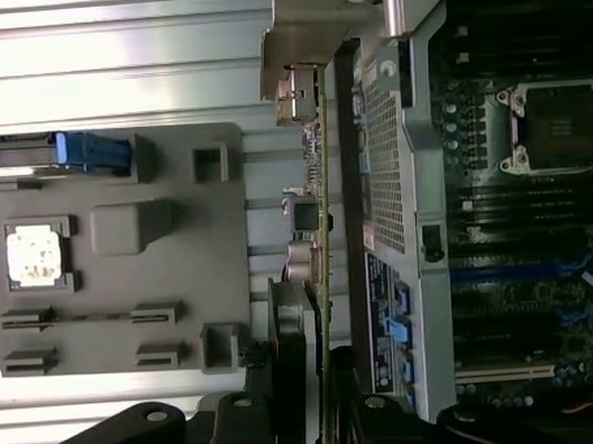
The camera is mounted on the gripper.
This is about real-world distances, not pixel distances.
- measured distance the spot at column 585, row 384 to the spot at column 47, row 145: 0.448 m.
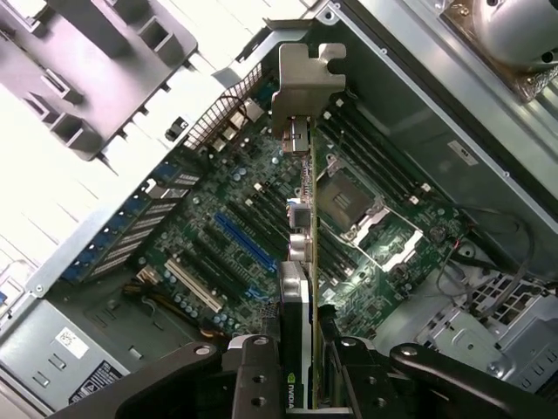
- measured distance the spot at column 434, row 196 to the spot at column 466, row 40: 0.204 m.
